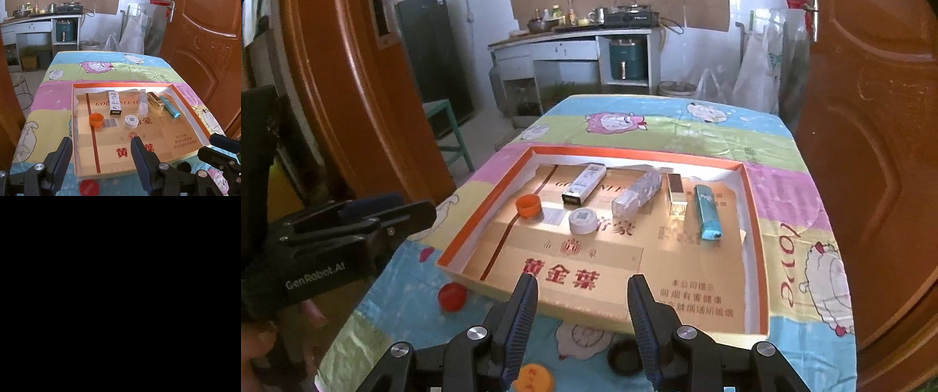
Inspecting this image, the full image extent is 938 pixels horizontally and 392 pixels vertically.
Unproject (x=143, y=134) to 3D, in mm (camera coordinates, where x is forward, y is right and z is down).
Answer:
(273, 49, 73)

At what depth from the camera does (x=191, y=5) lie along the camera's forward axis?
0.664 m

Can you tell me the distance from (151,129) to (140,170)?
207mm

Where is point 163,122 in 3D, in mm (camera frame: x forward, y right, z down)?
(310, 103, 56)

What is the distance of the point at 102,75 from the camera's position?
17.50 inches

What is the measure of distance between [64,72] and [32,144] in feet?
0.910

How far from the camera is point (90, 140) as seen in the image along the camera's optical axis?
23.7 cm

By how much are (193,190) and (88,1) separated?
84.97 inches

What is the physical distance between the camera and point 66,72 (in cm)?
42.3

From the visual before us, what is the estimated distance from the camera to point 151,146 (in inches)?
10.02

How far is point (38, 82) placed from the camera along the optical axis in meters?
1.412

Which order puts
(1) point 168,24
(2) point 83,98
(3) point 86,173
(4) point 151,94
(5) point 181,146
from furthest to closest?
(1) point 168,24, (4) point 151,94, (2) point 83,98, (5) point 181,146, (3) point 86,173

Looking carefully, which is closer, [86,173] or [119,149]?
[86,173]

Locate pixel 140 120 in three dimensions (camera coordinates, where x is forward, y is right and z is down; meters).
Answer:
(0.302, 0.046, 0.049)

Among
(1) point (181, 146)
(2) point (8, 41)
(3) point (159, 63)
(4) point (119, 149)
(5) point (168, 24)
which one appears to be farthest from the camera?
(2) point (8, 41)

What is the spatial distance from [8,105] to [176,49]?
1.028 metres

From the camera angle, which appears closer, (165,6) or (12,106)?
(12,106)

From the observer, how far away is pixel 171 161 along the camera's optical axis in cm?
21.4

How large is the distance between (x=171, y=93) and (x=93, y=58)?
1.102 ft

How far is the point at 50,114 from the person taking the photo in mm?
269

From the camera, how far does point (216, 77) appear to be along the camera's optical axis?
594mm

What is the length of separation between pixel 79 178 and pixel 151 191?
0.142m
